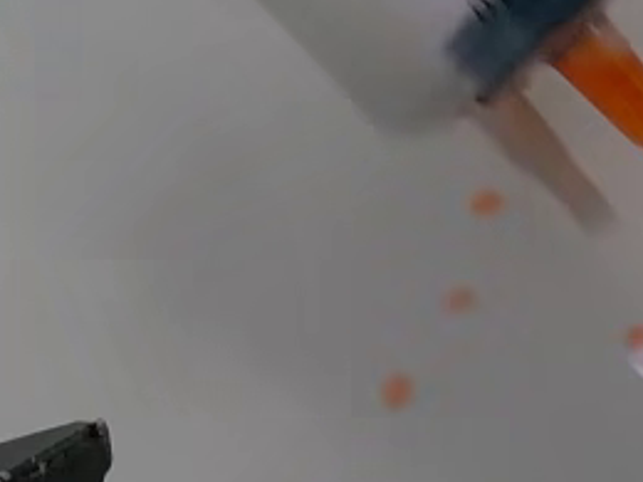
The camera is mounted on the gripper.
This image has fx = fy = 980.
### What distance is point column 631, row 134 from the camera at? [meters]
0.190 meters

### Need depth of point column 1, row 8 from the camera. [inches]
6.2 inches

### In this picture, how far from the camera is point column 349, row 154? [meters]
0.174 meters

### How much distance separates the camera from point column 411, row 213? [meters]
0.177 meters

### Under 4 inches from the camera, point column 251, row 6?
no

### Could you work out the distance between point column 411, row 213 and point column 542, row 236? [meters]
0.027 meters

